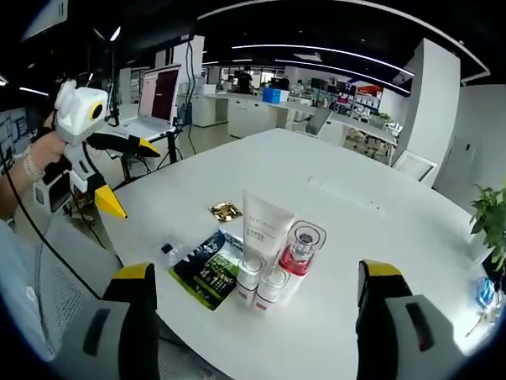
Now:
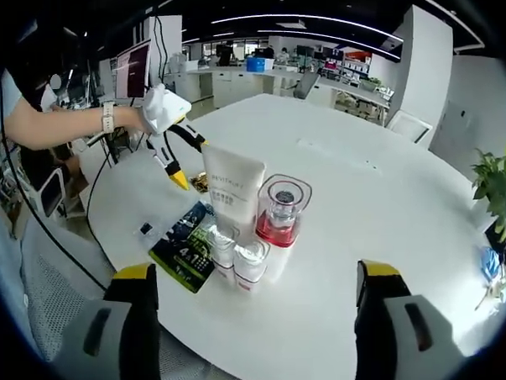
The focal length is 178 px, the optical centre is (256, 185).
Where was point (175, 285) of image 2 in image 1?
[194, 302]
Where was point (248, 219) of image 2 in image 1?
[274, 253]
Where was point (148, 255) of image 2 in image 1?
[168, 272]
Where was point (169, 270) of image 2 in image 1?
[189, 288]
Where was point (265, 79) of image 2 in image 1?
[279, 111]
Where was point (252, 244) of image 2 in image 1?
[275, 272]
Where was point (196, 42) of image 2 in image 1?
[215, 65]
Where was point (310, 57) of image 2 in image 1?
[324, 91]
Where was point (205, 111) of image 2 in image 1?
[220, 138]
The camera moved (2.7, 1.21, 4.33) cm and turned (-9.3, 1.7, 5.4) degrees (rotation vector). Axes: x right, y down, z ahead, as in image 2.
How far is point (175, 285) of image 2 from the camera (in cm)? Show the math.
In image 1: (194, 302)
Lens distortion: too large to triangulate
Depth by eye ≈ 21.1 cm
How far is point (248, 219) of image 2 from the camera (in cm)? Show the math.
In image 1: (274, 253)
Lens distortion: small
With the camera's turn undone = (274, 253) rotated by (9.3, -1.7, -5.4) degrees = (273, 220)
Shift in x = 273 − 248 = 25 px
Pixels from centre = 273 − 256 = 17 px
Depth = (focal length × move right − pixels from centre × move ahead) / shift = (178 × 2.7 − 17 × 4.33) / 25 = (480.6 − 73.61) / 25 = 406.99 / 25 = 16.3 cm
